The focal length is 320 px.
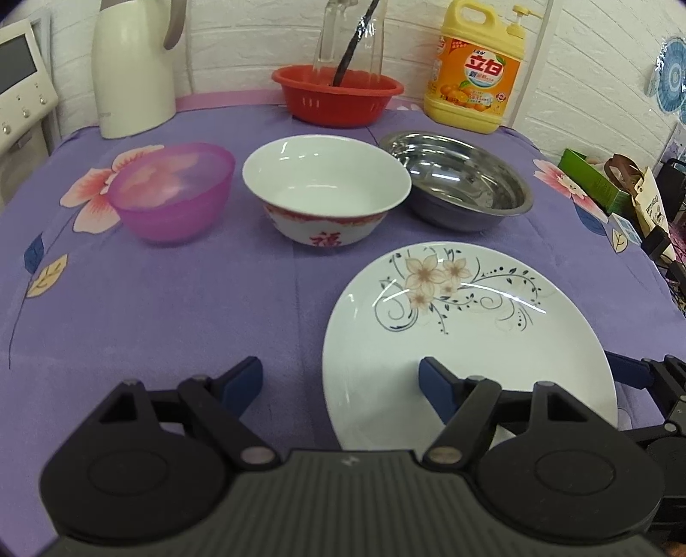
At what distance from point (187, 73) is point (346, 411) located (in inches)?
22.28

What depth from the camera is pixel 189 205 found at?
17.8cm

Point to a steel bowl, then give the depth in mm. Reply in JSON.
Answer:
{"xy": [459, 180], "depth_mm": 288}

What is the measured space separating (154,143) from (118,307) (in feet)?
0.861

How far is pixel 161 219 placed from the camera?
174mm

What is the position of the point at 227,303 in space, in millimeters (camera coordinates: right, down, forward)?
(-76, 11, 181)

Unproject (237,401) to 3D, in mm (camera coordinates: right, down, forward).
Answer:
(-45, 45, 112)

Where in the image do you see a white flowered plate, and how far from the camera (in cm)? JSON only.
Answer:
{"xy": [467, 339], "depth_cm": 18.4}

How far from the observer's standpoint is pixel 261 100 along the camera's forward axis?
1.420 feet

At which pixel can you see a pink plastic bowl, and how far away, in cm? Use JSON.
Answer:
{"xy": [172, 193], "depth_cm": 24.2}

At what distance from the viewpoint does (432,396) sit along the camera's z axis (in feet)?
0.422

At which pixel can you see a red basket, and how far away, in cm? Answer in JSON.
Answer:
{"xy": [339, 99], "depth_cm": 33.8}

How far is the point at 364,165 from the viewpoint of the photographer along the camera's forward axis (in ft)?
0.782

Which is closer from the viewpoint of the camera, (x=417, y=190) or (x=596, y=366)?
(x=596, y=366)

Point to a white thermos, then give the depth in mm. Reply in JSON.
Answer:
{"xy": [133, 64], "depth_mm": 264}

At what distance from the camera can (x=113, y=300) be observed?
0.541ft

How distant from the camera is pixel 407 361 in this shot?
0.552 ft

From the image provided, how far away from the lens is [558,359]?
0.176 meters

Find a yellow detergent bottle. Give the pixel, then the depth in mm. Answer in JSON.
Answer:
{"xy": [476, 69], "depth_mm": 394}

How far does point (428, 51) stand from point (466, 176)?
36.0cm

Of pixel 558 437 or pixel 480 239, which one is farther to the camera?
pixel 480 239

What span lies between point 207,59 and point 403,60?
341 millimetres

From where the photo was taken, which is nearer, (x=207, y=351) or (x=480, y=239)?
(x=207, y=351)
